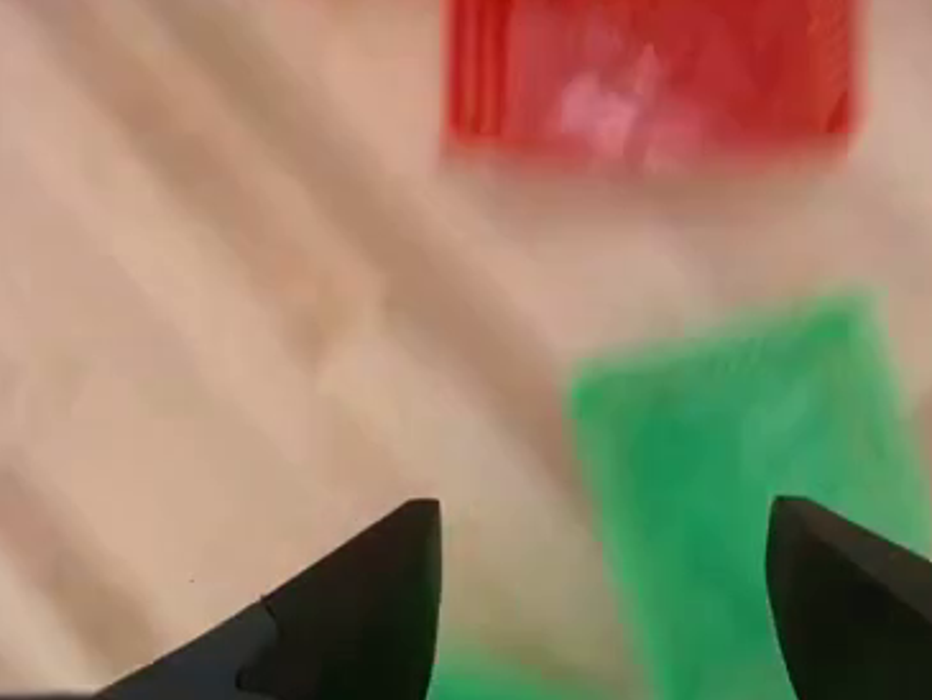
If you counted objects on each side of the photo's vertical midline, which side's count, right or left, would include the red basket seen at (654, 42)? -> Right
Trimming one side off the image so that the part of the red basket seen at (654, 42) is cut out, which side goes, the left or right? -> Right
